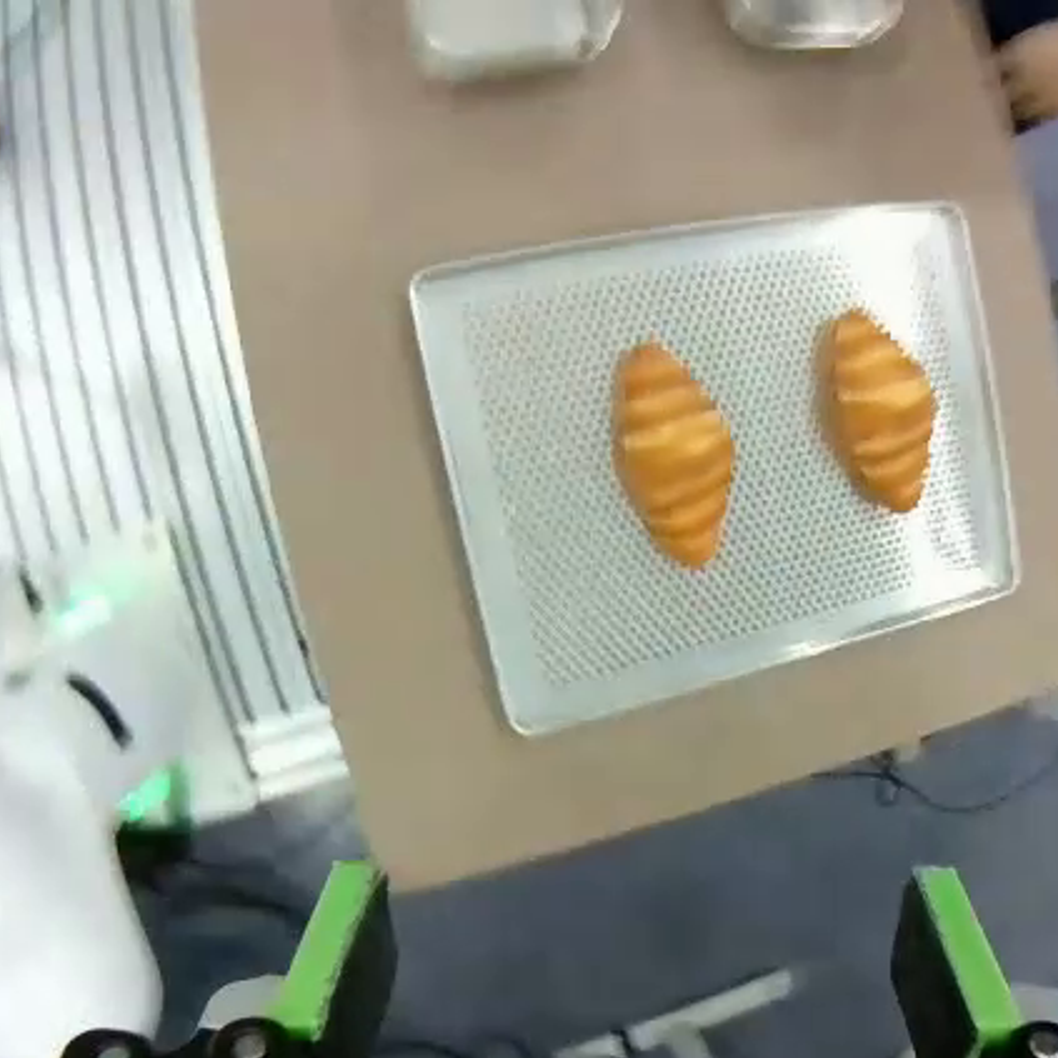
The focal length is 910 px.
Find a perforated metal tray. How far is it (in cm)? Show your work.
Pixel: (596, 626)
Opposite edges: (681, 228), (764, 665)
Size in pixels = sqrt((764 - 681)^2 + (665 - 228)^2) = 445 px
Actual size ≈ 30.7 cm
Distance from the camera = focal length * actual size / size in pixels = 910 * 30.7 / 445 = 62.8 cm
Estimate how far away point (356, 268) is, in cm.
51.7
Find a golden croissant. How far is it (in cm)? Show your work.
Pixel: (669, 436)
Opposite edges: (625, 357), (717, 540)
Size in pixels = sqrt((717 - 625)^2 + (540 - 357)^2) = 205 px
Actual size ≈ 13.0 cm
Distance from the camera = focal length * actual size / size in pixels = 910 * 13.0 / 205 = 57.7 cm
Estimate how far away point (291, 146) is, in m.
0.489
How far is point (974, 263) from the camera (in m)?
0.631
